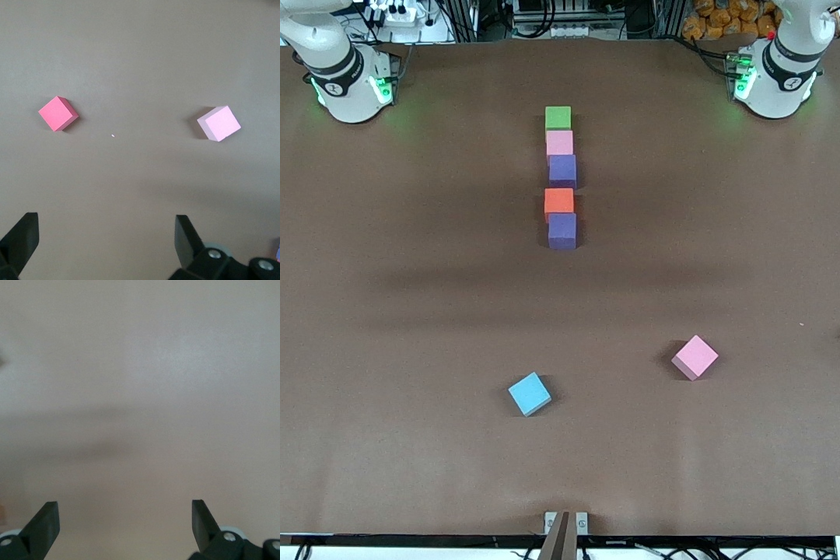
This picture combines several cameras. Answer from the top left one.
Is the red block at pixel x=59, y=114 within a radius of 20 centimetres around the gripper fingertips? (yes/no)
no

how far sideways is the pink block at pixel x=218, y=124 from the tool tip
right 22.7 centimetres

What's the distance to the pink block at pixel x=218, y=124 from the camera position?
52.0 centimetres

